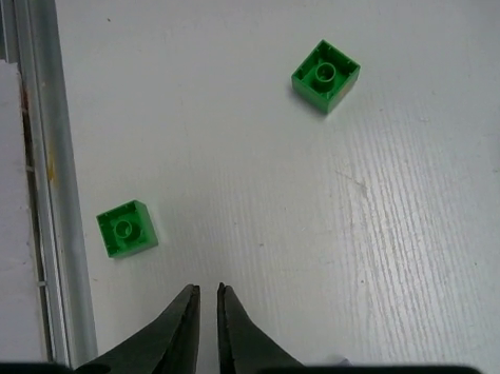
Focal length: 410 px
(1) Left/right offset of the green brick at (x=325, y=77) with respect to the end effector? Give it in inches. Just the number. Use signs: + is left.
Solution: -2.8
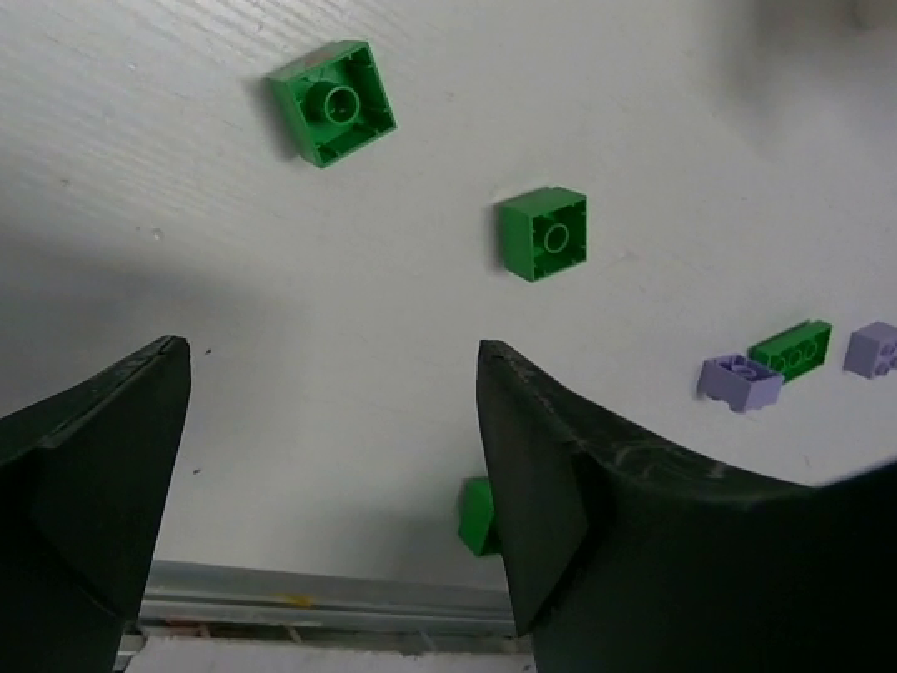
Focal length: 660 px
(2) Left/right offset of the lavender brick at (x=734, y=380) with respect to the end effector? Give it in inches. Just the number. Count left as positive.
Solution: -9.1
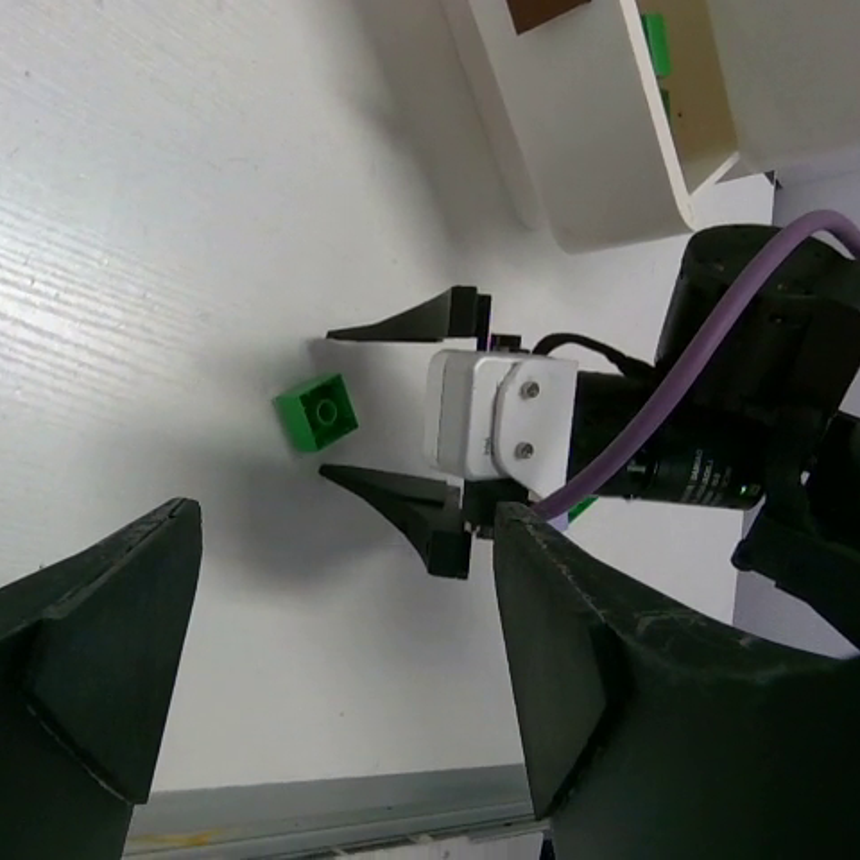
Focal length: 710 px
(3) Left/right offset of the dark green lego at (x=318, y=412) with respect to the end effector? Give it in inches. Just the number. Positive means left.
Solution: +0.9
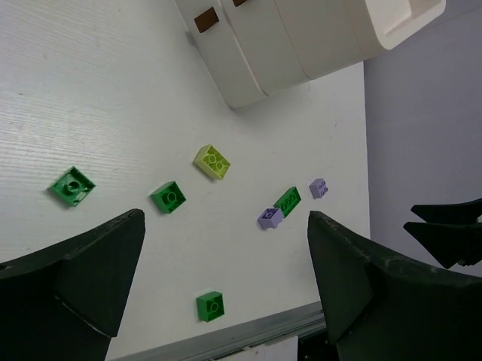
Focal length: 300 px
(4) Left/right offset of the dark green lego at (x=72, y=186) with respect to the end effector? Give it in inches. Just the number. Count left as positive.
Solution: +6.8
